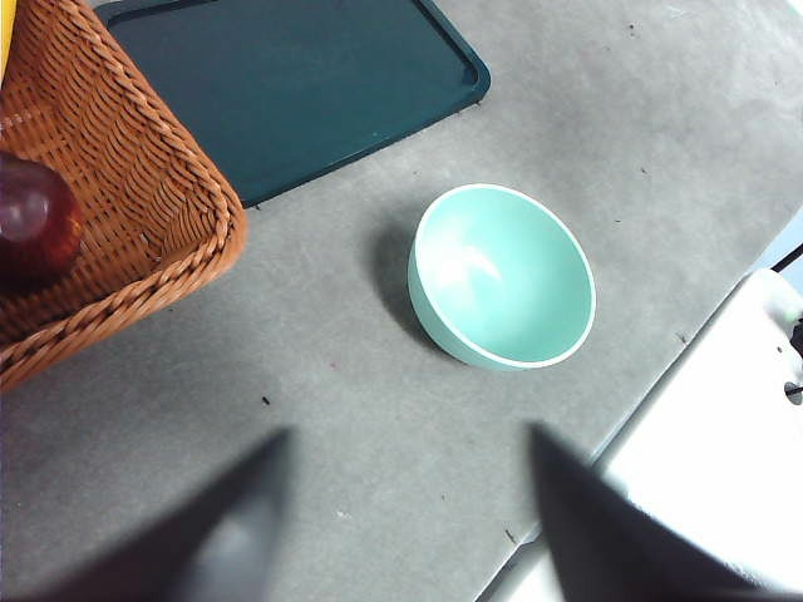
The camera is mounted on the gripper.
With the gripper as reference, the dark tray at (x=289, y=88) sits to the left.
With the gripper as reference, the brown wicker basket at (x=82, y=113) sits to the left.
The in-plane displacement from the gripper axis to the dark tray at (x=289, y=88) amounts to 9 cm left and 7 cm up.
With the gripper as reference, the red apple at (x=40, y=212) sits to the left.
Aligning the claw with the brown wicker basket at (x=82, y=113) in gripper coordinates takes 18 cm left and 6 cm up.
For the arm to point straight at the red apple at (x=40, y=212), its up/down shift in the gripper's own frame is 2 cm up.
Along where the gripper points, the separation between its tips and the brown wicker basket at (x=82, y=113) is 22 cm.
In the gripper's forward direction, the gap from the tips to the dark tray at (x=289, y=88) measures 32 cm.
